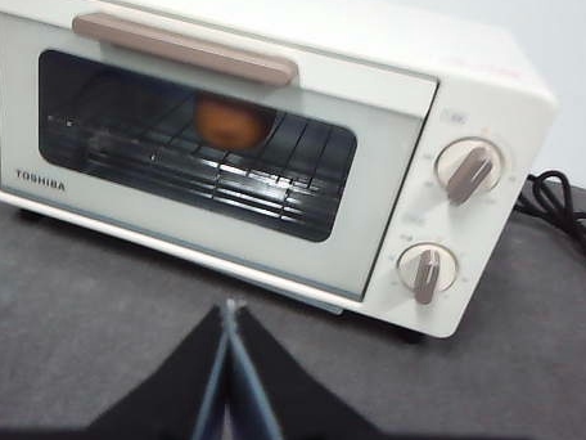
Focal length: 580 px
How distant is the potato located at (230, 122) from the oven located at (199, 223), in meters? ~0.081 m
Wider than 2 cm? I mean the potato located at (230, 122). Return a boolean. true
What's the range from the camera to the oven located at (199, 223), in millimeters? ~417 mm
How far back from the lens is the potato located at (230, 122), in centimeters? ~37.7 cm
